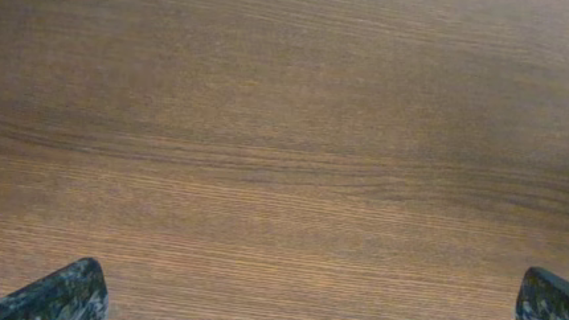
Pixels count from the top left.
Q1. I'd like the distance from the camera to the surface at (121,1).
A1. 0.422 m.

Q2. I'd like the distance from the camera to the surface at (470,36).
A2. 0.430 m.

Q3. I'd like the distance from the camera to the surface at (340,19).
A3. 0.429 m.

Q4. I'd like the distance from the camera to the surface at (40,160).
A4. 0.349 m.

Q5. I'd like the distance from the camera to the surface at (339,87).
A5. 0.393 m.

